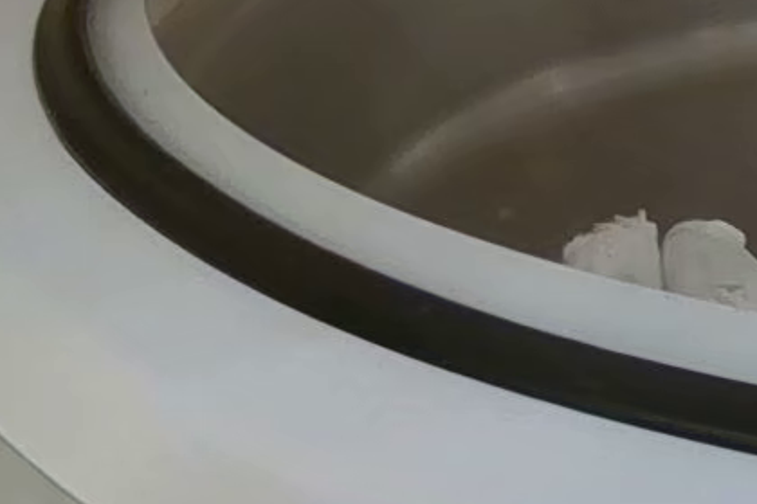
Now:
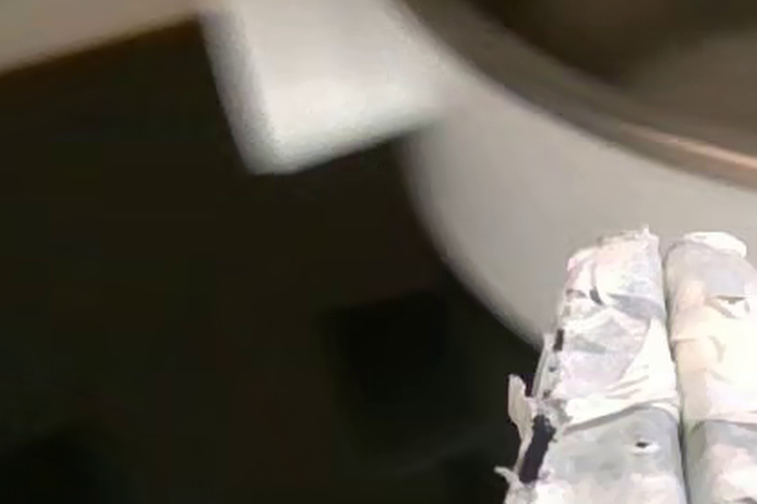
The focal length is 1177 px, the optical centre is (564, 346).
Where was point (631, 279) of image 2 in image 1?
moved
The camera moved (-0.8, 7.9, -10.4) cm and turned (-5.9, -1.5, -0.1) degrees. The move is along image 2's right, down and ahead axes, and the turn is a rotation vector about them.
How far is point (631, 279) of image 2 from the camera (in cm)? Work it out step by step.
In image 1: it moved, so can't triangulate
Estimated depth ≈ 12.2 cm
